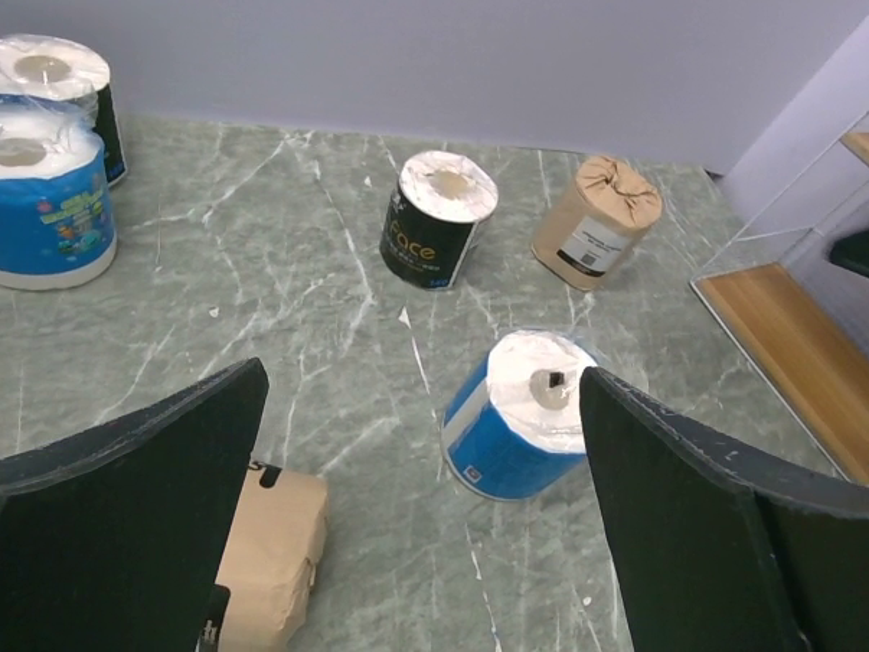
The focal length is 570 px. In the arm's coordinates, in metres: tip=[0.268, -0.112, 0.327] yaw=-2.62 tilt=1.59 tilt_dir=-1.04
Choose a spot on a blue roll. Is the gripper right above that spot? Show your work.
Blue roll: at (512, 439)
Going straight down, the gripper lands at: (305, 589)
Error right in the image ~ 0.126 m
Error up in the image ~ 0.107 m
Image right, in the arm's axes = (cos(yaw), sin(yaw)) = (cos(-2.62), sin(-2.62)) = (-0.867, -0.498)
Image up, in the arm's axes = (-sin(yaw), cos(yaw)) = (0.498, -0.867)
Move = error right * image right + error up * image up = 0.126 * (-0.867, -0.498) + 0.107 * (0.498, -0.867) = (-0.056, -0.156) m
New position = tip + move = (0.268, -0.112) + (-0.056, -0.156) = (0.212, -0.268) m
Distance to move = sqrt((-0.056)**2 + (-0.156)**2) = 0.166 m
Lined up (within 0.02 m)? 0.166 >= 0.02, so no
